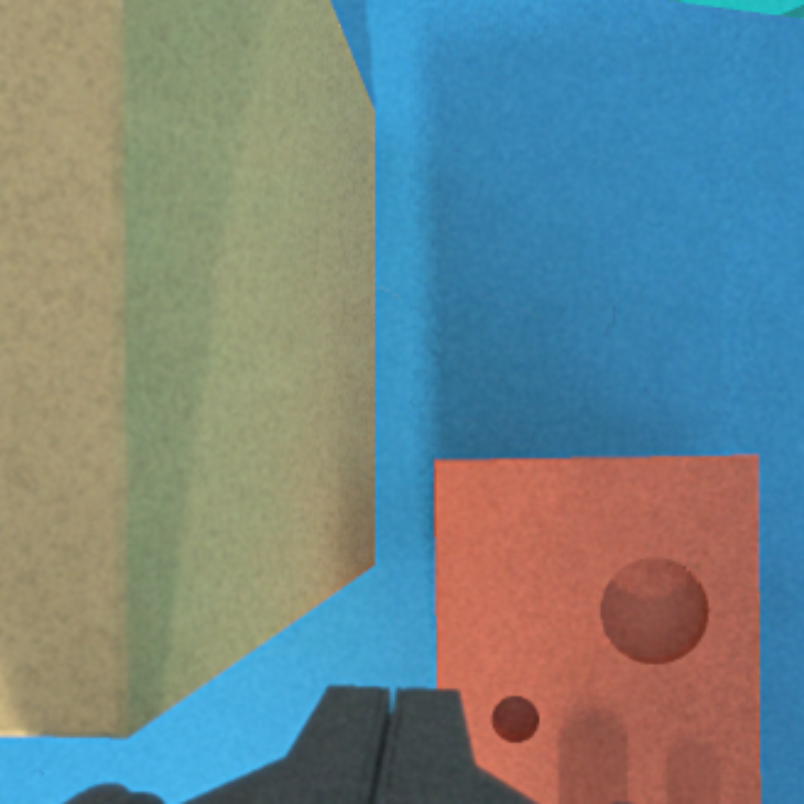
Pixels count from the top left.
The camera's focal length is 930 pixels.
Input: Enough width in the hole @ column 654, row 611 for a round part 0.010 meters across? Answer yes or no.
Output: Yes.
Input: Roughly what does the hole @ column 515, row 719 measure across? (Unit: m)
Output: 0.009 meters.
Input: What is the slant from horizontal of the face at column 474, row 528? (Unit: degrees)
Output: 0 deg.
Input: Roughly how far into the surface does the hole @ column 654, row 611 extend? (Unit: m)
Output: 0.006 meters.
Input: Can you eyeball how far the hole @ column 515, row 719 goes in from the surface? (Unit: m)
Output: 0.007 meters.
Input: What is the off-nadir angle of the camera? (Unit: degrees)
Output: 8 deg.
